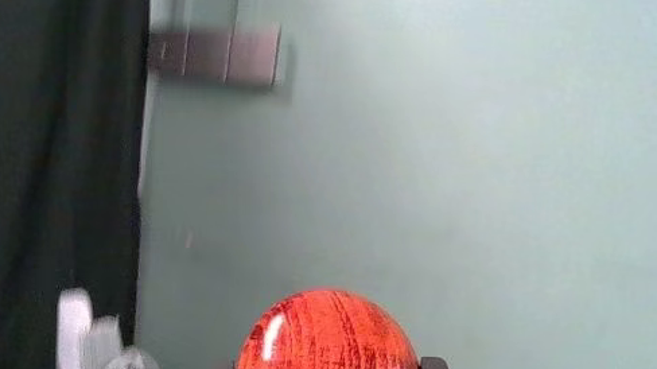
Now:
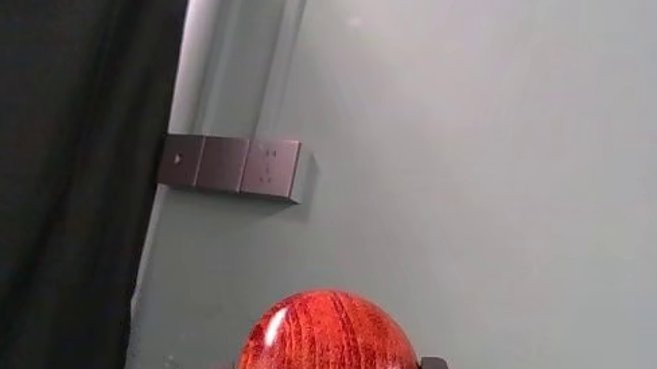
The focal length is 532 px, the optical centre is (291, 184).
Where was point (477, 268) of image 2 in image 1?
[440, 138]
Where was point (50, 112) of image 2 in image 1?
[37, 18]
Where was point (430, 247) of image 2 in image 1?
[400, 122]
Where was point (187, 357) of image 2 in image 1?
[194, 229]
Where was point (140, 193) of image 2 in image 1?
[132, 88]
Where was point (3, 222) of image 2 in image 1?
[13, 128]
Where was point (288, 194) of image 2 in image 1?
[271, 83]
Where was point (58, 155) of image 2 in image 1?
[52, 59]
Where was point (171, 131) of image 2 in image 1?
[153, 20]
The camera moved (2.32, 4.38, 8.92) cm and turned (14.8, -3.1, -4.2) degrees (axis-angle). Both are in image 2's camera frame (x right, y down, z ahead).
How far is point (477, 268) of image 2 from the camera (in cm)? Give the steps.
Same point in image 1: (440, 138)
Lens distortion: small
Without the rotation = (440, 138) rotated by (-14.8, 3.1, 4.2) degrees = (472, 289)
Disparity in y = 289 - 268 = 21 px
Pixels from centre = 289 - 184 = 105 px
Depth = (focal length * move down - pixels from centre * move ahead) / disparity = (532 * 4.38 - 105 * 8.92) / 21 = (2330.16 - 936.6) / 21 = 1393.56 / 21 = 66.4 cm
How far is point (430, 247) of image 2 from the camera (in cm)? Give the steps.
Same point in image 1: (400, 122)
Lens distortion: small
Without the rotation = (400, 122) rotated by (-14.8, 3.1, 4.2) degrees = (430, 270)
Disparity in y = 270 - 247 = 23 px
Pixels from centre = 270 - 184 = 86 px
Depth = (focal length * move down - pixels from centre * move ahead) / disparity = (532 * 4.38 - 86 * 8.92) / 23 = (2330.16 - 767.12) / 23 = 1563.04 / 23 = 68.0 cm
